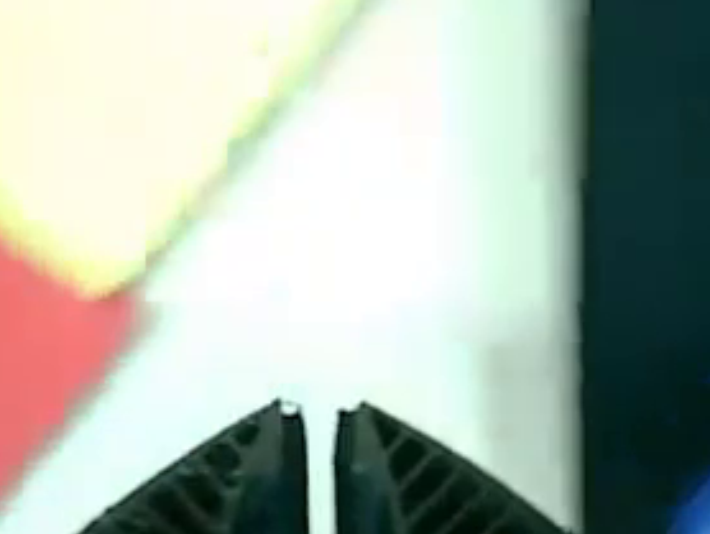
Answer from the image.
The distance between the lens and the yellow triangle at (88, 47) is 14.2 centimeters.
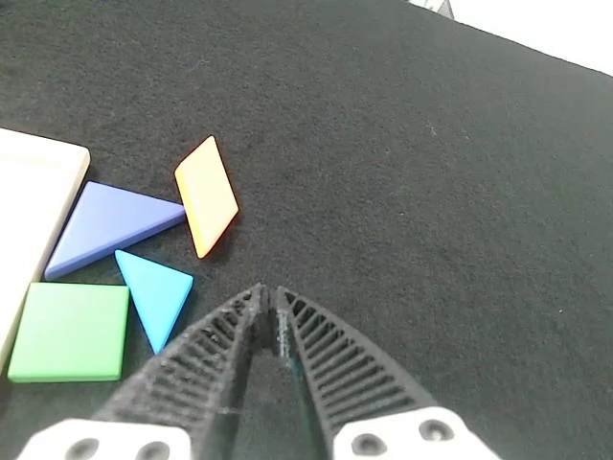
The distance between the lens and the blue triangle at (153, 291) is 17.8 centimeters.
